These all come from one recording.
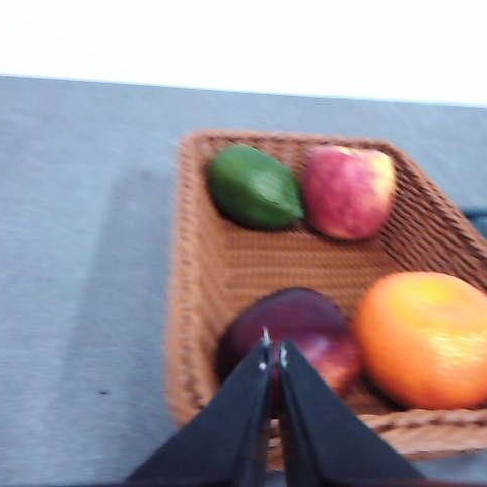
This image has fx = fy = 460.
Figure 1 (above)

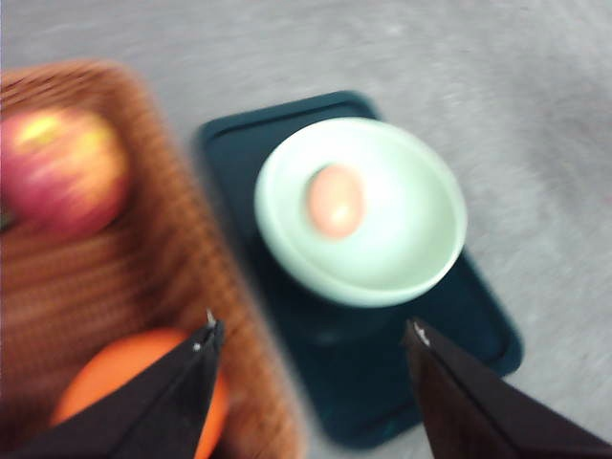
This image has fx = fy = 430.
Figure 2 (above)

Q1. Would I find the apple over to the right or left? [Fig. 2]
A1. left

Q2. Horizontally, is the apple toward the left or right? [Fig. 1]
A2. right

